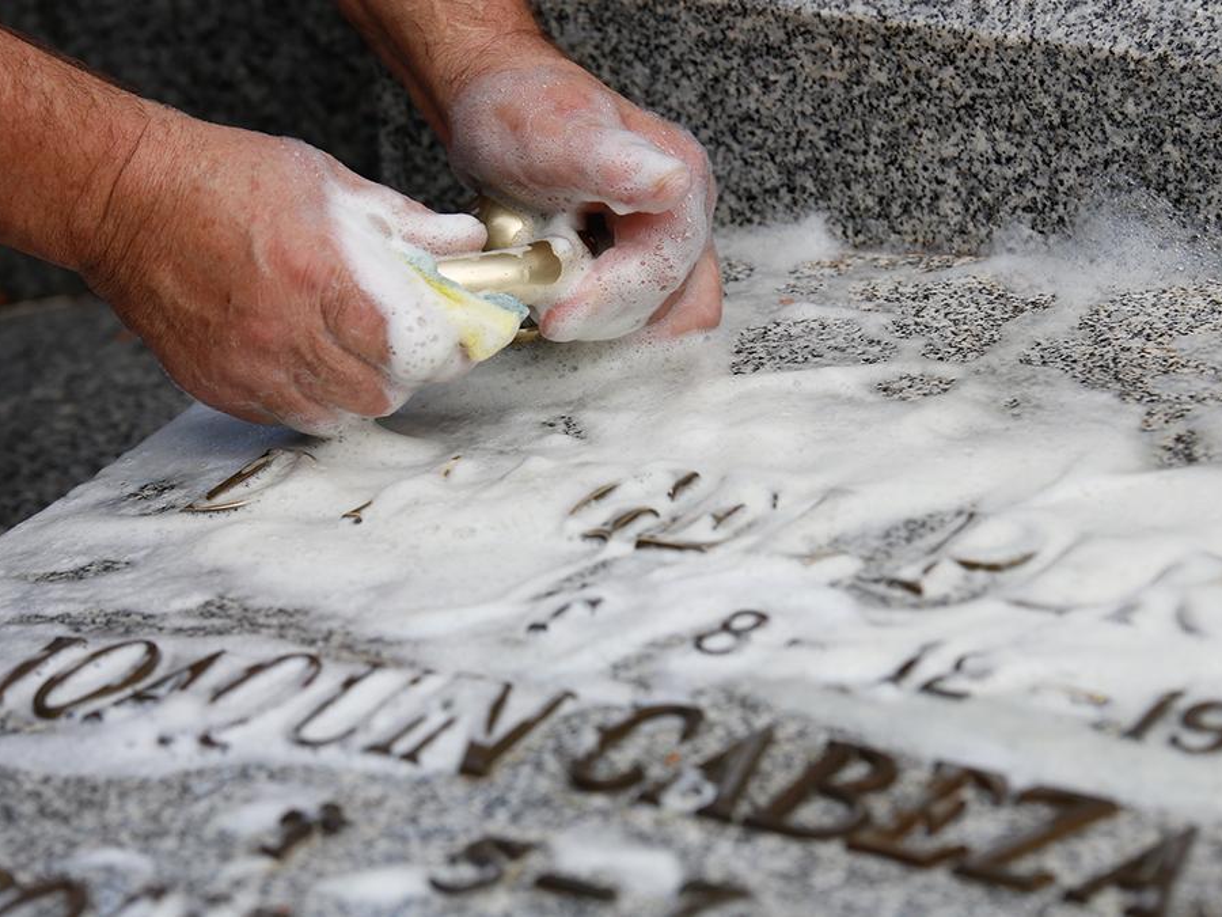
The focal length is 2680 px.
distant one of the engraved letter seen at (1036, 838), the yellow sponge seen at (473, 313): the yellow sponge
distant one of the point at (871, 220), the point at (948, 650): the point at (871, 220)
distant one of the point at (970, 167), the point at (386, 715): the point at (970, 167)
